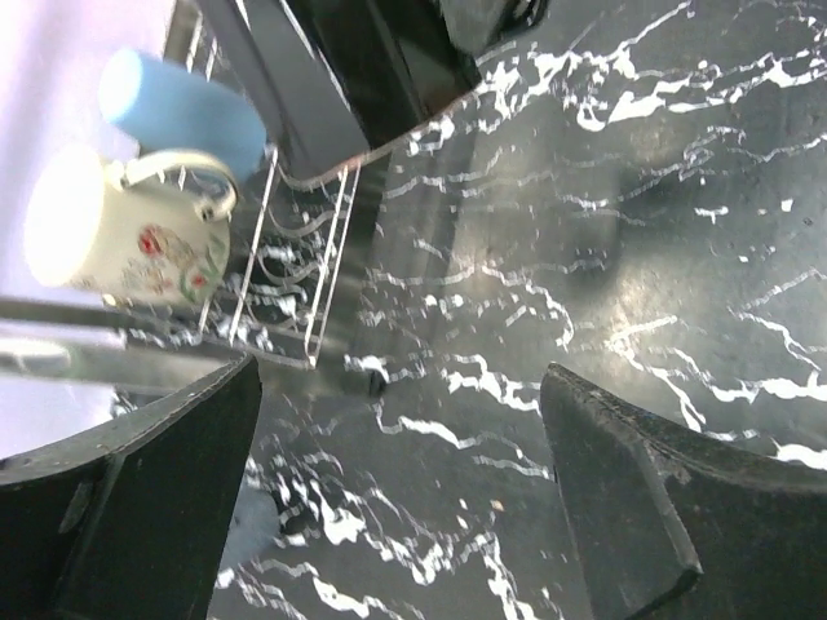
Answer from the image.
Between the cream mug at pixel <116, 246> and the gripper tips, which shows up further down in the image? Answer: The gripper tips
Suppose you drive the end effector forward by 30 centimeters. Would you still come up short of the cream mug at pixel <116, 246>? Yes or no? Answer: No
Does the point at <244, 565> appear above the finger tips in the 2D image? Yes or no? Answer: No
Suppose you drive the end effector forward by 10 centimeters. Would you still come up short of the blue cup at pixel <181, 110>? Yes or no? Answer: Yes
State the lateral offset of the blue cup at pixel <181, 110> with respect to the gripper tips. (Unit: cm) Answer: 16.4 centimeters left
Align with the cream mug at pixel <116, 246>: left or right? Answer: Left
